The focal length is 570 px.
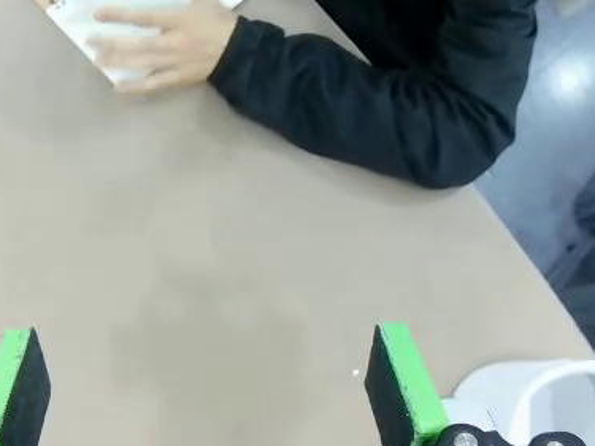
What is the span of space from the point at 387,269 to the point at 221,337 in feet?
0.57

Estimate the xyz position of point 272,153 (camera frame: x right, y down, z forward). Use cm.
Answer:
(-2.5, -6.9, 57.2)

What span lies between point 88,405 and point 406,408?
46.4 cm

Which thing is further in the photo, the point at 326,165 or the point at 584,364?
the point at 326,165

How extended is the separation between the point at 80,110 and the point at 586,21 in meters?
1.85

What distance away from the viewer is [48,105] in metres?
0.55

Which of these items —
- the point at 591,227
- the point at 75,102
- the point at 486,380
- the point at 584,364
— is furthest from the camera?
the point at 591,227

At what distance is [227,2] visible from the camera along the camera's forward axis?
59.8 centimetres

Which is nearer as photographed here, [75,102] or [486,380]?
[486,380]

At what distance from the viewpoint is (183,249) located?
0.54 metres

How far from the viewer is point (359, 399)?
1.754 feet

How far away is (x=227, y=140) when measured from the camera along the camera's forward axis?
0.57 meters

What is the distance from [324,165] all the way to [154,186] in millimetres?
169

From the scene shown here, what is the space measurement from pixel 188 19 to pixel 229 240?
0.21 m

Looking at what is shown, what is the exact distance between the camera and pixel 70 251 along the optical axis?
1.718 ft

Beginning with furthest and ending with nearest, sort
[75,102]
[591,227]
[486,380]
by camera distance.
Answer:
[591,227] > [75,102] > [486,380]

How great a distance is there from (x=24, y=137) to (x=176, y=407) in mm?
308

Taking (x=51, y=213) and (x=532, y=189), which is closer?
(x=51, y=213)

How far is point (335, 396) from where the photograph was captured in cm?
53.2

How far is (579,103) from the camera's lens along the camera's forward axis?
170.8cm

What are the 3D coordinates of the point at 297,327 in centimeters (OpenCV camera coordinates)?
(0.1, 9.9, 54.1)

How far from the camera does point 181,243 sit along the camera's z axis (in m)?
0.54

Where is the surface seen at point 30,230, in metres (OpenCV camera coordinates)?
(-0.258, 0.009, 0.521)
